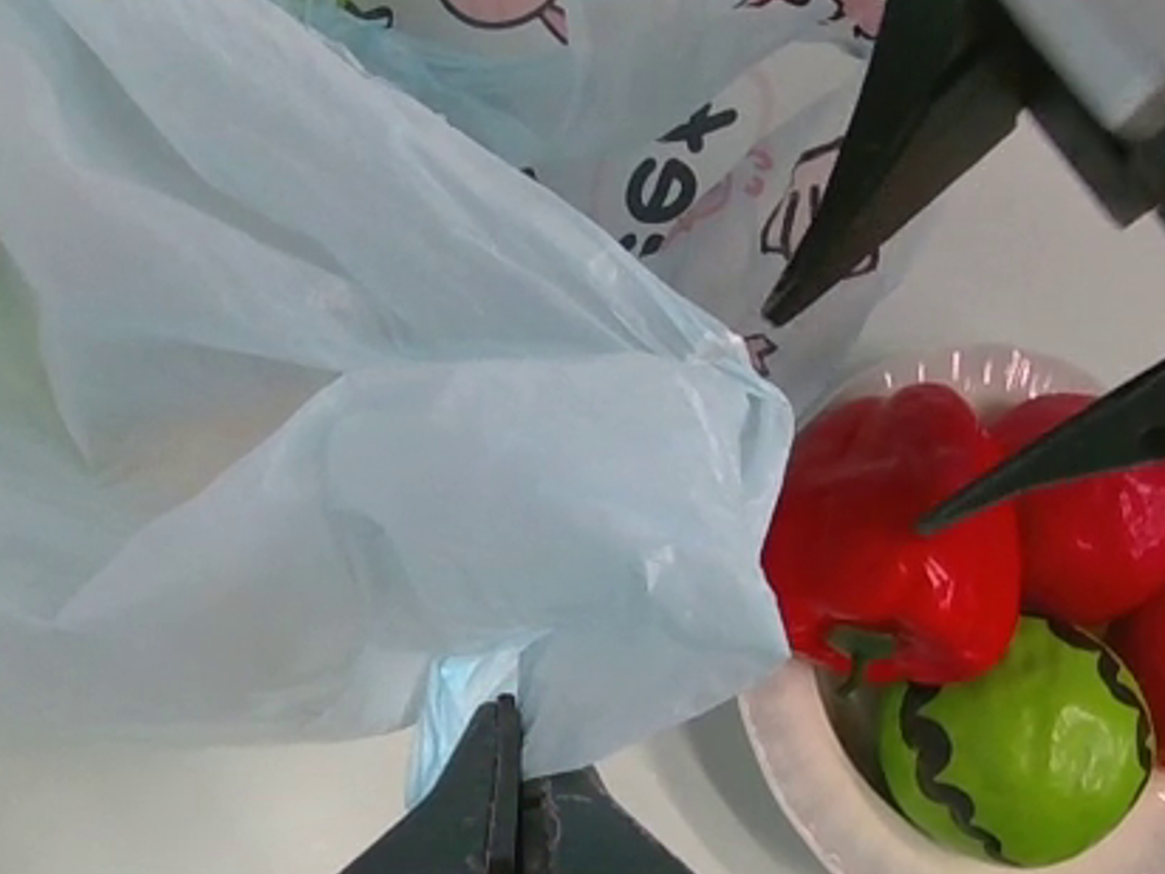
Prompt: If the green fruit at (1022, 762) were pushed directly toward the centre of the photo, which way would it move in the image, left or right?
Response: left

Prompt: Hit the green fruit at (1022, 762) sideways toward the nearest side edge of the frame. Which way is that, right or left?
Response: right

